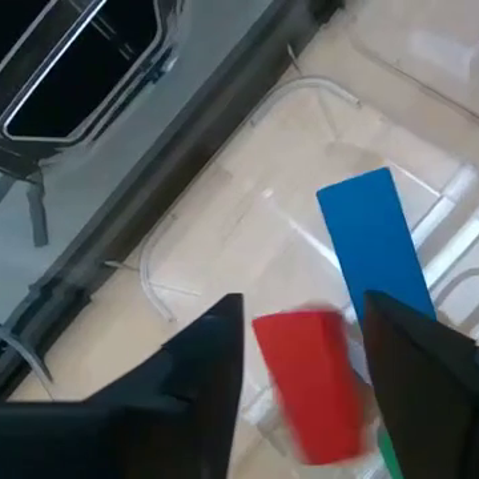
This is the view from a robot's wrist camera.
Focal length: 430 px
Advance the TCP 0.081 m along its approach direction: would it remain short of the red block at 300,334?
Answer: Nope
